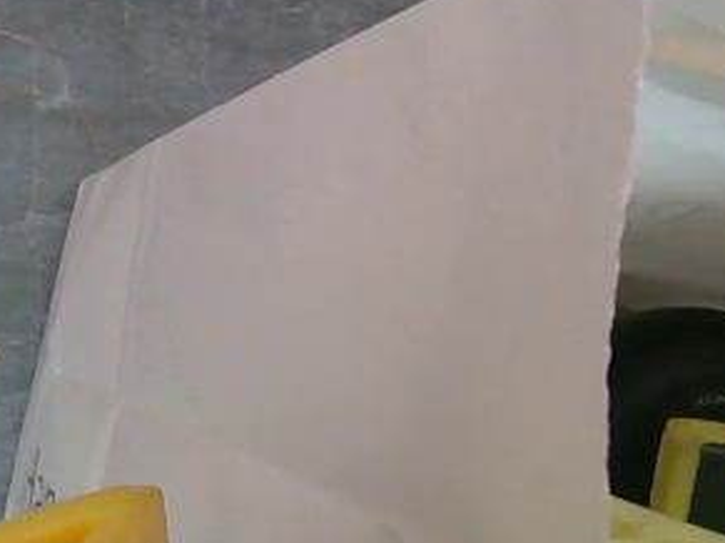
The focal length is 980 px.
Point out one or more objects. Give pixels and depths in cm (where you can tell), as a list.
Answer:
- round black lid (721, 374): 22.9 cm
- bag (350, 392)

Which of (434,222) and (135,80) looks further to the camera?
(135,80)

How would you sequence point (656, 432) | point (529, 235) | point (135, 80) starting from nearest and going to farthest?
1. point (529, 235)
2. point (656, 432)
3. point (135, 80)

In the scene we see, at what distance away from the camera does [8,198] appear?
0.972ft

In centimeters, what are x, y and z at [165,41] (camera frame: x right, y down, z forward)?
(-6.5, -7.6, 31.7)

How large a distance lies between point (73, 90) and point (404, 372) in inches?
9.73

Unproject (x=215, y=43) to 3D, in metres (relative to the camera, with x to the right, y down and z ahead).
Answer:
(-0.050, -0.077, 0.324)

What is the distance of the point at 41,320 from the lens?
302 mm

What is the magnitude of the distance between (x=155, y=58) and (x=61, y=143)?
42mm

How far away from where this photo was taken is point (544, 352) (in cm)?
6.9

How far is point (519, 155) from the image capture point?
0.07m

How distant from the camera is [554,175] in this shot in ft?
0.23

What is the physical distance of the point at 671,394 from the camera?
0.743 ft

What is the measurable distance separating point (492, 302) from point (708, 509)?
0.10 meters

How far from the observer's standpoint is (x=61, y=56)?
0.30 m

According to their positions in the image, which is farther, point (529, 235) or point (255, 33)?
point (255, 33)

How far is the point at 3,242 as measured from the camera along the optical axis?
0.971ft
